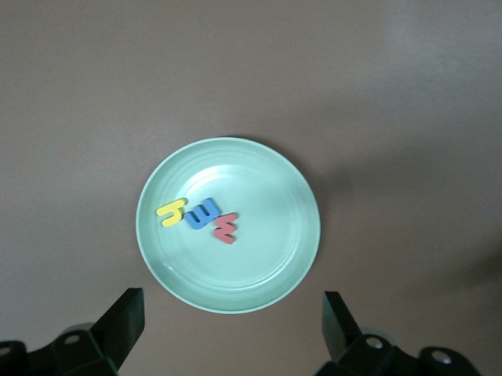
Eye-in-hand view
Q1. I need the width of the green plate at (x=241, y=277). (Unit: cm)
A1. 19.8 cm, roughly.

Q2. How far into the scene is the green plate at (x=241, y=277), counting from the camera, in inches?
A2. 14.1 in or so.

